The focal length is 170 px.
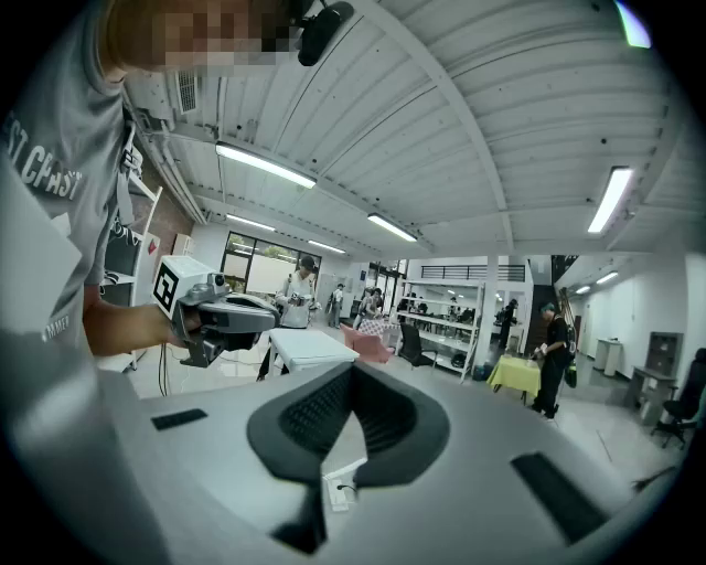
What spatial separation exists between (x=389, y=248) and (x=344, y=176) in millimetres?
2273

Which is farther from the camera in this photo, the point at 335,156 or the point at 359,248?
the point at 359,248

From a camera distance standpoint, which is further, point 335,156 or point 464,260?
point 464,260

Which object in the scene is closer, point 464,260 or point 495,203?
point 495,203

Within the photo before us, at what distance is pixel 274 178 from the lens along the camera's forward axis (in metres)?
2.10

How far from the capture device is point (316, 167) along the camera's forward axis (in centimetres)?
181.7

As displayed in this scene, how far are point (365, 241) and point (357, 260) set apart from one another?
2.063 ft

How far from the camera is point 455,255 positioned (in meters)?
3.23

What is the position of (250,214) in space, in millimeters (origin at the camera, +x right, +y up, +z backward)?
(-2305, 1491, -3284)

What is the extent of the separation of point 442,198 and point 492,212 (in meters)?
0.75

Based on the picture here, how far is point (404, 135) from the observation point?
47.48 inches

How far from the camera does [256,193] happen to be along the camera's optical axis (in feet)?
8.38

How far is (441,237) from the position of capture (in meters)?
2.85

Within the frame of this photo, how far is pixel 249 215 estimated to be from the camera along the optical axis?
10.974 ft

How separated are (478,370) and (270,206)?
16.831 feet

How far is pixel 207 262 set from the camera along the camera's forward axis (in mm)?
3844

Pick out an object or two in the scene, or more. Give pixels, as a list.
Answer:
- yellow-covered table [517,372]

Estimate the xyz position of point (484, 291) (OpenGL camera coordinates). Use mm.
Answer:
(2737, -232, -2960)
